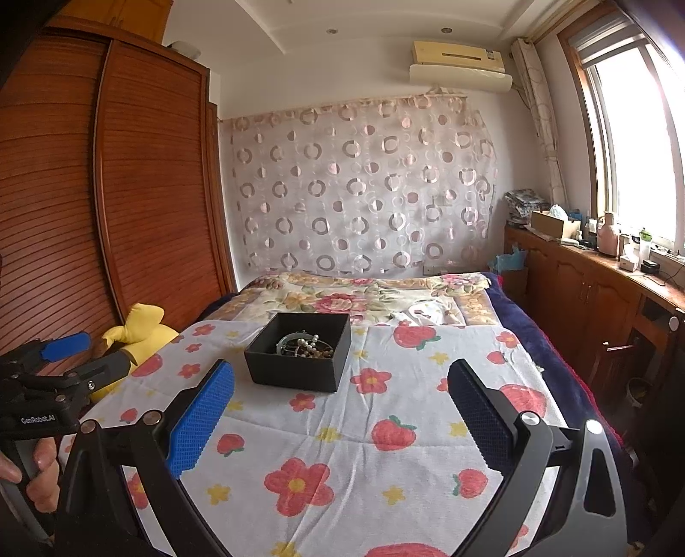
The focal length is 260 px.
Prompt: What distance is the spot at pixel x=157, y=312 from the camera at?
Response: The camera is 0.679m from the spot at pixel x=157, y=312.

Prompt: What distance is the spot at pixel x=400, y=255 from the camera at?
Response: The camera is 2.180m from the spot at pixel x=400, y=255.

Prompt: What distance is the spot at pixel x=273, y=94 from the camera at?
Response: The camera is 1.820m from the spot at pixel x=273, y=94.

